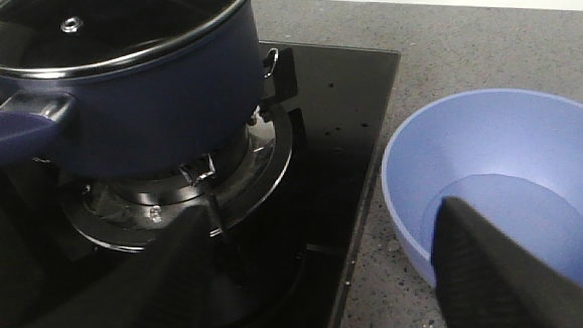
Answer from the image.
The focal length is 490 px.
Which half of the photo could you skip when looking for the part of the light blue bowl at <547, 167>, left or right? -> left
Want the light blue bowl at <547, 167> closer to the image centre? Push it from which side, right or left? -> right
